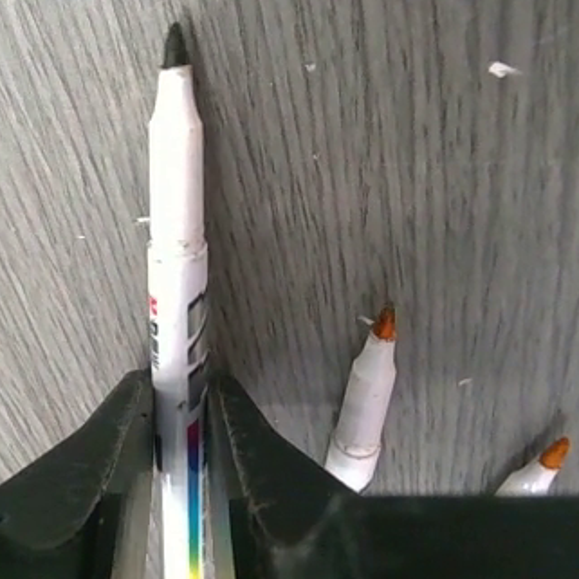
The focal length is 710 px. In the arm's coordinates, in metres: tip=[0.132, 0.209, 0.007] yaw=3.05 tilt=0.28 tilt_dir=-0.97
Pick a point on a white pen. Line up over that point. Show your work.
White pen: at (177, 222)
Spot straight below the gripper: (180, 387)
Offset right in the picture ≈ 0.002 m
Offset up in the picture ≈ 0.045 m
Picture right, in the arm's axes = (cos(yaw), sin(yaw)) = (cos(3.05), sin(3.05)) = (-0.996, 0.091)
Picture up, in the arm's axes = (-sin(yaw), cos(yaw)) = (-0.091, -0.996)
Move = offset right * picture right + offset up * picture up = 0.002 * (-0.996, 0.091) + 0.045 * (-0.091, -0.996) = (-0.006, -0.045) m
Goal = tip + move = (0.132, 0.209) + (-0.006, -0.045) = (0.126, 0.164) m
Distance to move = sqrt((-0.006)^2 + (-0.045)^2) = 0.045 m
Lined up to begin with (within 0.02 m)? 0.045 >= 0.02, so no
